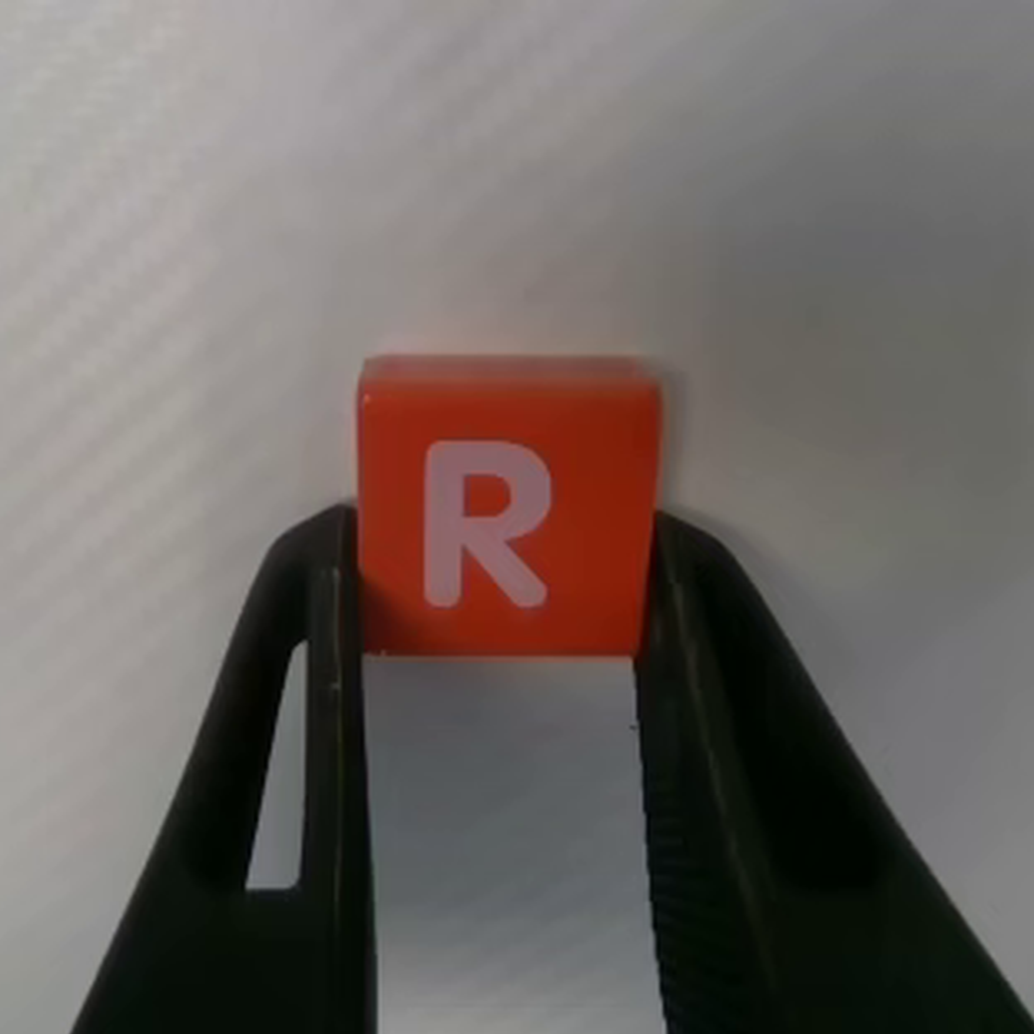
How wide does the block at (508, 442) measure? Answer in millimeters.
I'd put it at 28 mm.
